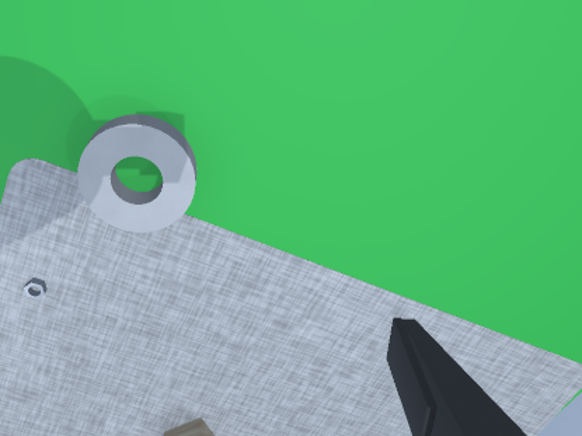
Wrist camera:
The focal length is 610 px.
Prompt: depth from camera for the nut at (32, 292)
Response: Roughly 41.0 cm

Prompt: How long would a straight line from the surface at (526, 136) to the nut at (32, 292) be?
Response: Roughly 34.3 cm

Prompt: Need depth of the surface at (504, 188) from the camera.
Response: Roughly 41.2 cm

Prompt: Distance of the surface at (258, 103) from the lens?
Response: Roughly 36.9 cm

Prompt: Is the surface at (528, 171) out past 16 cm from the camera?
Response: Yes

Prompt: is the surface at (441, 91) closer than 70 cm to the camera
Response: Yes

